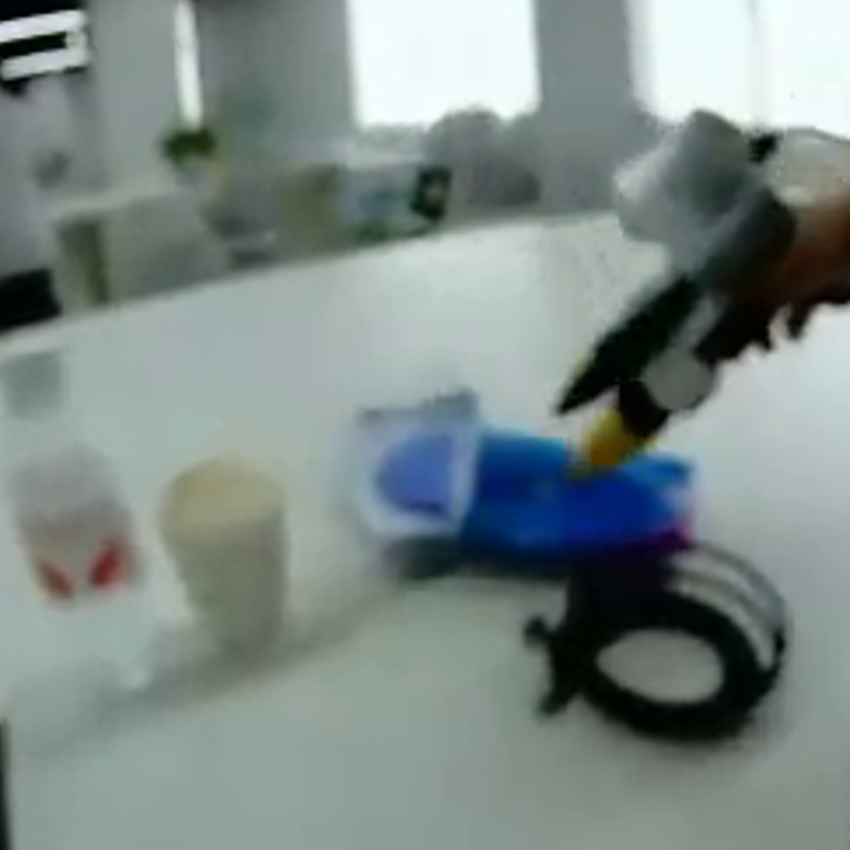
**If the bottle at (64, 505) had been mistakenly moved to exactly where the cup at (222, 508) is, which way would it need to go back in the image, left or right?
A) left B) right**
A

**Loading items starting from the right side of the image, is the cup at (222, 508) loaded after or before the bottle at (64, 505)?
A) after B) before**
B

